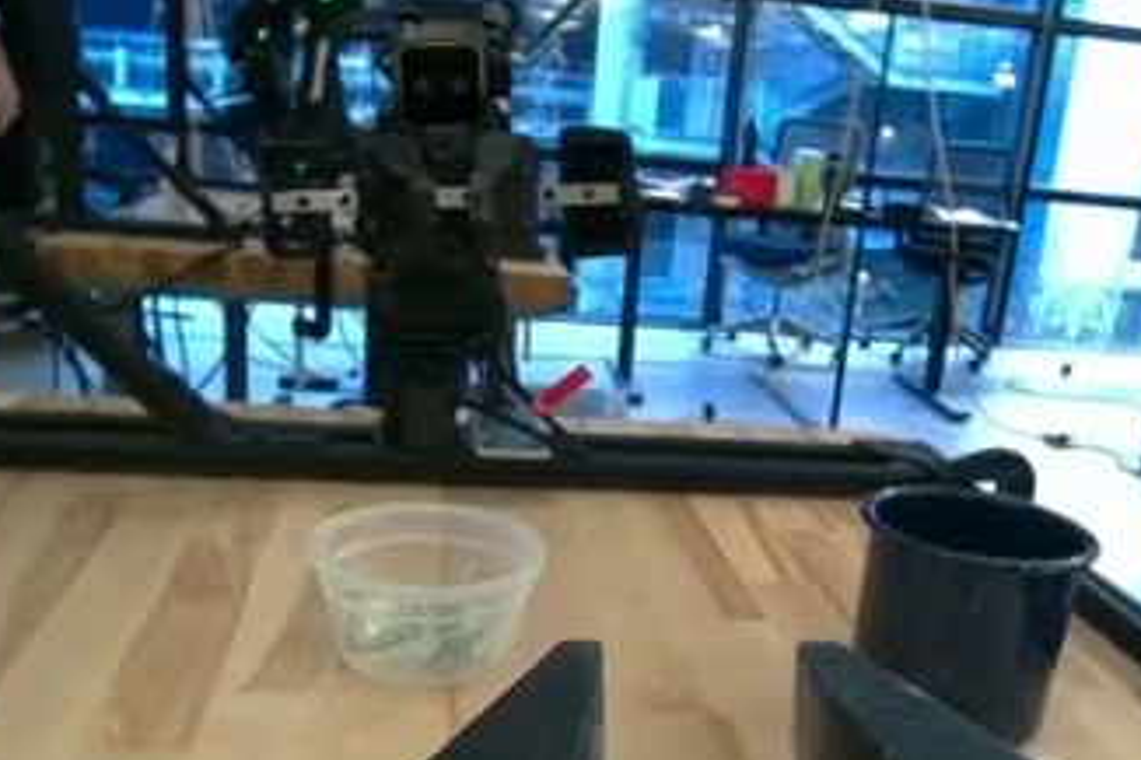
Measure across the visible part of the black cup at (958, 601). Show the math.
Real size ≈ 8.4 cm
Endpoints: (865, 570), (1060, 637)
Apparent size = √((1060 - 865)² + (637 - 570)²) = 206 px
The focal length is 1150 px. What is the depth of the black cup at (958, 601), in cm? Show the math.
Depth = focal length × real size / apparent size = 1150 × 8.4 / 206 = 46.9 cm
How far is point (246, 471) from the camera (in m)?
0.73
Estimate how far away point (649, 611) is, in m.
0.60
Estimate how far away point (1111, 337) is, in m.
4.67
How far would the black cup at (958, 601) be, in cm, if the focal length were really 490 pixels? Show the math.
Depth = focal length × real size / apparent size = 490 × 8.4 / 206 = 20.0 cm
